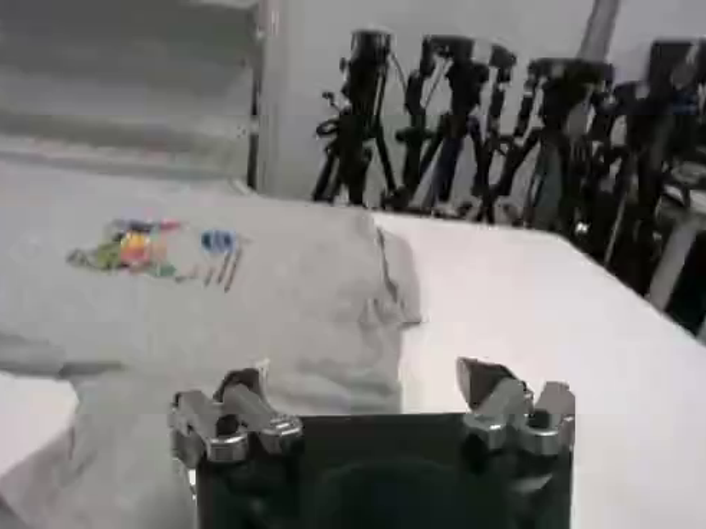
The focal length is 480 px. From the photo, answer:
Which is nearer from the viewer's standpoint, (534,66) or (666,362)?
(666,362)

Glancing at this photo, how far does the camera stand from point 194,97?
1333 mm

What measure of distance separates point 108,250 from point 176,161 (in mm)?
679

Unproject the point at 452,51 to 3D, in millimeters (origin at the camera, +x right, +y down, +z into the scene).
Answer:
(241, -518, 1161)

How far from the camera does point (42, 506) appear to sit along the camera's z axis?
7.99 inches

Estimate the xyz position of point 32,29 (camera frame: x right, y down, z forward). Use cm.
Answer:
(-82.2, -60.1, 122.5)

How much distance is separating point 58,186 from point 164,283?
0.316 metres

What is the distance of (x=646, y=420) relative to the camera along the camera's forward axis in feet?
1.050

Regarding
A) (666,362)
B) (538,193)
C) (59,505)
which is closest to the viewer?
(59,505)

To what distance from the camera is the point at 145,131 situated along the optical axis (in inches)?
51.43

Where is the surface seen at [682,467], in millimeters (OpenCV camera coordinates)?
(200, 123, 282)

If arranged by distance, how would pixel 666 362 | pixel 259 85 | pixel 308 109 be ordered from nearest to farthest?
pixel 666 362
pixel 259 85
pixel 308 109

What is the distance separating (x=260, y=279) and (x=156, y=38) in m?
1.120

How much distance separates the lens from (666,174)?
1.214 meters

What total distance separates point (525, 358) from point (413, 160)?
0.914 m

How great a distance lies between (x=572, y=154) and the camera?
1.241 meters

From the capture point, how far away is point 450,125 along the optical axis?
4.010ft

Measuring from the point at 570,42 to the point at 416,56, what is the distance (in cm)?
55.6

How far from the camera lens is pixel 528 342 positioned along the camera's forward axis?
15.70 inches

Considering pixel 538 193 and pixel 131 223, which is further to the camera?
pixel 538 193

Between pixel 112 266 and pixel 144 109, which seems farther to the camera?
pixel 144 109

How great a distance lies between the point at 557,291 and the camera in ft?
1.685

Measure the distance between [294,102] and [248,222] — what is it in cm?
106.5
